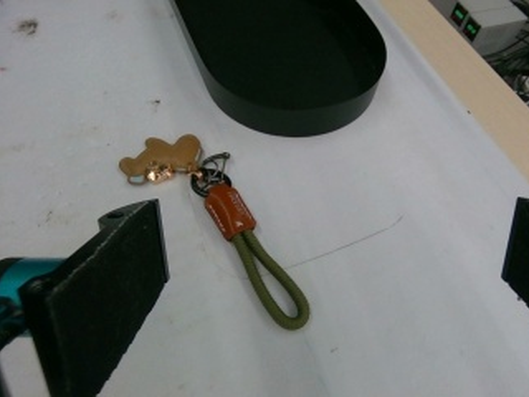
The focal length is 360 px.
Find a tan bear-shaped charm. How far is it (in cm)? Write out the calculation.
Position in the image: (166, 159)
Edges: (119, 163), (198, 156)
Size in the image = √((198 - 119)² + (163 - 156)²) = 79 px
Real size ≈ 5.6 cm
Depth = focal length × real size / size in the image = 360 × 5.6 / 79 = 25.5 cm
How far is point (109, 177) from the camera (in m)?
0.248
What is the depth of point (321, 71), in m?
0.315
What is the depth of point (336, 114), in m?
0.264
